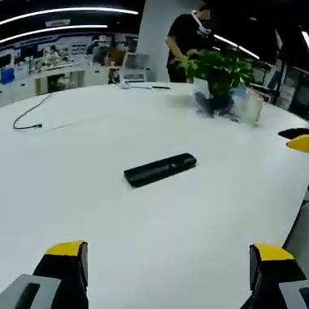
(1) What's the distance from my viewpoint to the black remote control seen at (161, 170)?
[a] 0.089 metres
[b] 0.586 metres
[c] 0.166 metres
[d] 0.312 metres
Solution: d
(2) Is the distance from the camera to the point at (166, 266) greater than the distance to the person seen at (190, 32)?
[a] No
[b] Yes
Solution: a
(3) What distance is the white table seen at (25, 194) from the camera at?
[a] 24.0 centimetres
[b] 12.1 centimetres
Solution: a
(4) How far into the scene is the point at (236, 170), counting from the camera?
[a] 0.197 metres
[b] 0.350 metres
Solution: b
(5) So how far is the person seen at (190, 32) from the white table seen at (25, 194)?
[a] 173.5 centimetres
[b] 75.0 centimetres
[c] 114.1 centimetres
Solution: a
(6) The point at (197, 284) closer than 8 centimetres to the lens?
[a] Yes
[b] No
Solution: b
